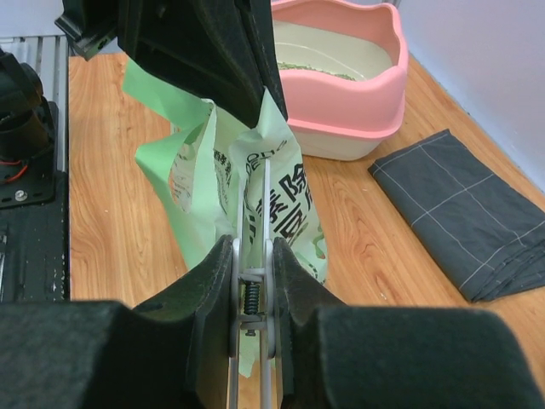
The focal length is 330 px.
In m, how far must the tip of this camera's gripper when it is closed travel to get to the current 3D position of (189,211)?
0.04

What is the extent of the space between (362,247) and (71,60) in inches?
24.14

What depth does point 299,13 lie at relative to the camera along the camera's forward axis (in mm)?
580

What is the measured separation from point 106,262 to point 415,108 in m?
0.59

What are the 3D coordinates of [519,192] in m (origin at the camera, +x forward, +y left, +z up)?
(0.490, -0.374, 0.014)

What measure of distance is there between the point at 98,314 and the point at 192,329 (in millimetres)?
25

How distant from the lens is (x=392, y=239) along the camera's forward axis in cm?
45.7

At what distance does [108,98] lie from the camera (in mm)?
559

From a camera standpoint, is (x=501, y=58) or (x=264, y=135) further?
(x=501, y=58)

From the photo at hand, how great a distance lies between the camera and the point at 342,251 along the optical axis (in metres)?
0.44

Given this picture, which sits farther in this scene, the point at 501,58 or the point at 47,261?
the point at 501,58

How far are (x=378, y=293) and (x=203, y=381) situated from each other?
382 millimetres

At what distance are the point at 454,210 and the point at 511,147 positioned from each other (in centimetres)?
24.7

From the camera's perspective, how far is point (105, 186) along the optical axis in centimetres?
45.6

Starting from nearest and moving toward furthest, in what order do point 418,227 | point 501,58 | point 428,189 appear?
point 418,227 < point 428,189 < point 501,58

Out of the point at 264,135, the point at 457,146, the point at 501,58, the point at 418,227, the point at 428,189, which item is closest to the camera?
the point at 264,135

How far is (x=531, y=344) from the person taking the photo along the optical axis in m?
0.39

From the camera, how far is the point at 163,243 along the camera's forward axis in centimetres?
41.6

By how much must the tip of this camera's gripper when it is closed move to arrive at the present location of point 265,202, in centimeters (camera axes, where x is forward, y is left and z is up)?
(1.0, -0.4, 2.0)

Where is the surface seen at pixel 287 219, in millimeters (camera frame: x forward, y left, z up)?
(211, -11, -11)

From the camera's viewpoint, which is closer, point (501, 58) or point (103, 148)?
point (103, 148)

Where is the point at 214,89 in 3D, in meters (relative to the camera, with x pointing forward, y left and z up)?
(0.172, 0.029, 0.059)

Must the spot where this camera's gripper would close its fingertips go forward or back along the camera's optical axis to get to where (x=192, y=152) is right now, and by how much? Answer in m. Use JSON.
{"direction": "forward", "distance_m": 0.025}

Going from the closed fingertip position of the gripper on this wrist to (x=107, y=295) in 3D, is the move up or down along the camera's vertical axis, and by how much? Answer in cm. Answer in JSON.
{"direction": "down", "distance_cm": 8.5}

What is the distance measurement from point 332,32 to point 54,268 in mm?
580

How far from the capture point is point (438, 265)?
1.443 feet

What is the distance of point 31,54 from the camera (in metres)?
0.60
